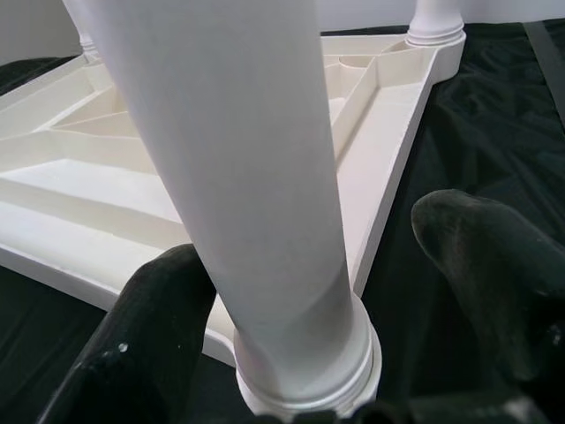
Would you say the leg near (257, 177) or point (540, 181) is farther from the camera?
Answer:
Point (540, 181)
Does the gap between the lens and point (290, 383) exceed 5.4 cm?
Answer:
Yes
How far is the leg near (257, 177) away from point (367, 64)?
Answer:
31.2 cm
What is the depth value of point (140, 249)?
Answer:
21.2 cm
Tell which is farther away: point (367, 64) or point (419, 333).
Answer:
Point (367, 64)
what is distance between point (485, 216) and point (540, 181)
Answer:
16.8 cm
